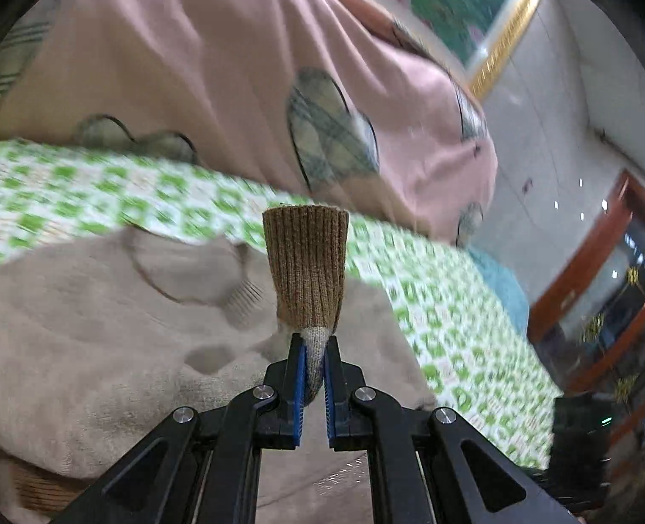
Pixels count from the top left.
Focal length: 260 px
Q: Based on this photo, what's the distance between the spot at (x=311, y=436) and the spot at (x=506, y=250)? (Unit: cm)
A: 173.2 centimetres
Q: How far is the spot at (x=258, y=230) to the spot at (x=463, y=320)? (Unit: cm)
A: 42.3 centimetres
Q: please estimate depth for the spot at (x=258, y=230)
(Unit: cm)
A: 34.3 centimetres
Q: Which one is closer to the lens, the spot at (x=506, y=250) or the spot at (x=260, y=75), in this image?
A: The spot at (x=260, y=75)
Q: Say how far the spot at (x=260, y=75) is from the spot at (x=335, y=470). (Unit: cm)
A: 44.7 centimetres
